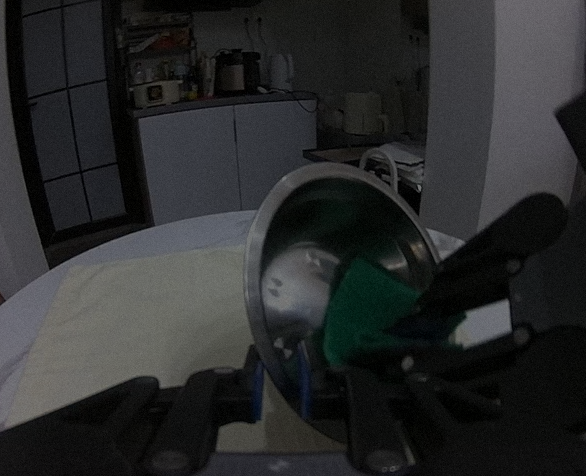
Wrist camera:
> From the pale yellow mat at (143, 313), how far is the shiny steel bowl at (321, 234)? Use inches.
6.4
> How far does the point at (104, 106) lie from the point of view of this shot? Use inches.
72.9
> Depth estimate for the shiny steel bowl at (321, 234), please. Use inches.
8.7
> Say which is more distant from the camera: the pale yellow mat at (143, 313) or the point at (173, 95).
point at (173, 95)
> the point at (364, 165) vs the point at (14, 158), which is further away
point at (364, 165)
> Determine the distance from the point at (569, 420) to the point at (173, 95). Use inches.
73.1
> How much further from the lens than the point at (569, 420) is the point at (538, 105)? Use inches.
33.8
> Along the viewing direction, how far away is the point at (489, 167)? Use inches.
36.9
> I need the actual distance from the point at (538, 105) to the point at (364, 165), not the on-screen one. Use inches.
26.1
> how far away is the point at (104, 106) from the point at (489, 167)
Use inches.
77.8
